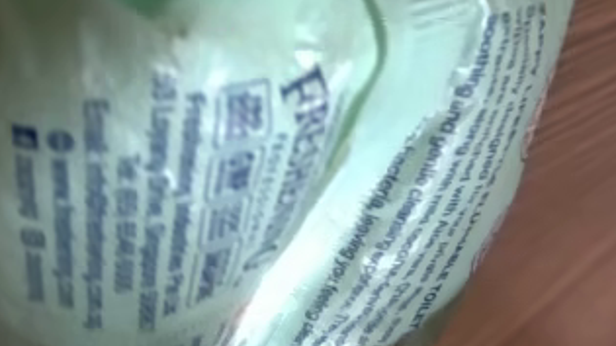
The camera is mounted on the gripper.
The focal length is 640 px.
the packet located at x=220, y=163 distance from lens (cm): 5.6
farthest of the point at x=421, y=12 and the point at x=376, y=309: point at x=376, y=309
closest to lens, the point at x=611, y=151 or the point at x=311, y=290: point at x=311, y=290
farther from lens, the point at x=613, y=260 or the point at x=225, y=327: point at x=613, y=260
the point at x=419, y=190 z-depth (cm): 8.8
